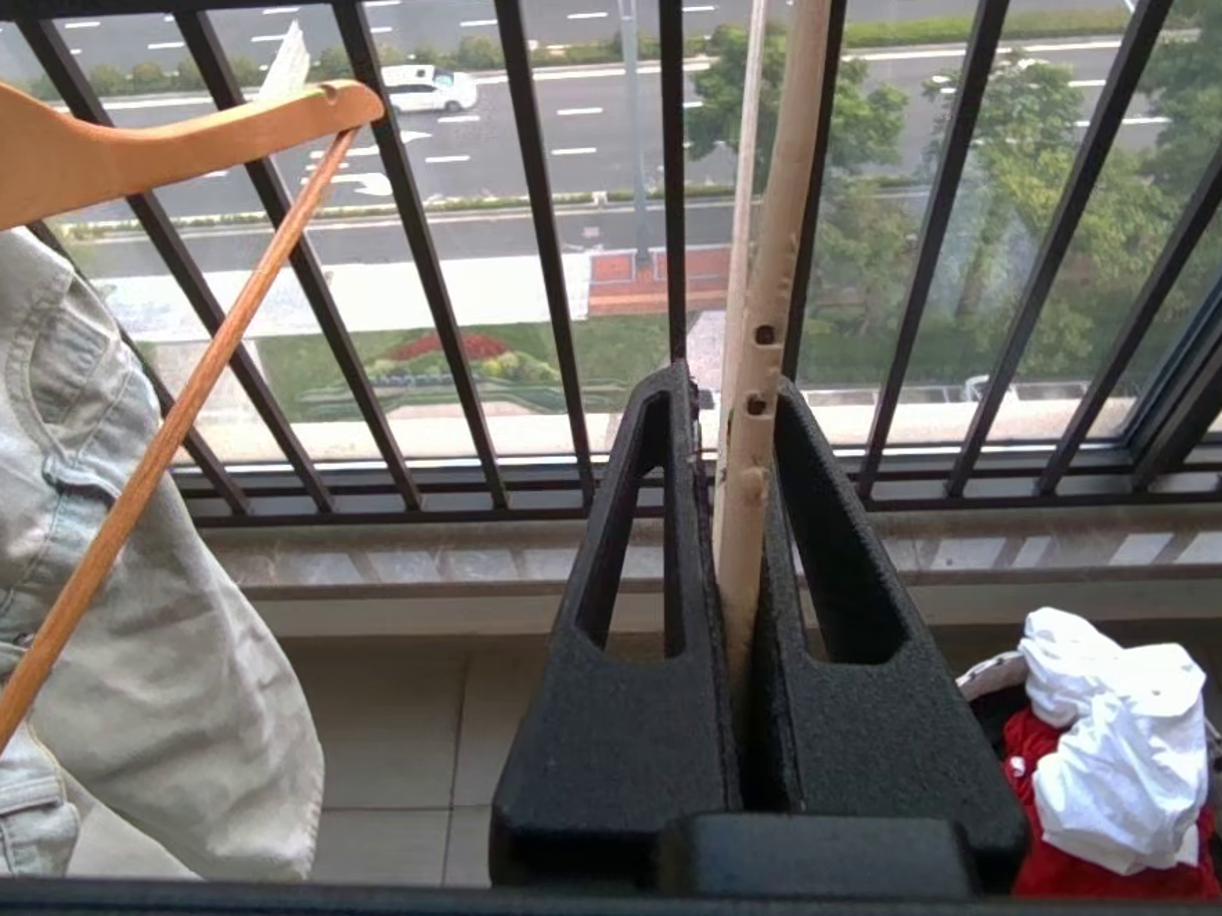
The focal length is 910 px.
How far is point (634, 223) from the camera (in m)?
0.94
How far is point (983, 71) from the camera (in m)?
0.78
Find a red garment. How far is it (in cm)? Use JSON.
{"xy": [1052, 872], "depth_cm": 101.1}
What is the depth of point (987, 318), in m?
1.06
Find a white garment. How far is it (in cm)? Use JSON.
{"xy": [1120, 782], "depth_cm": 96.0}
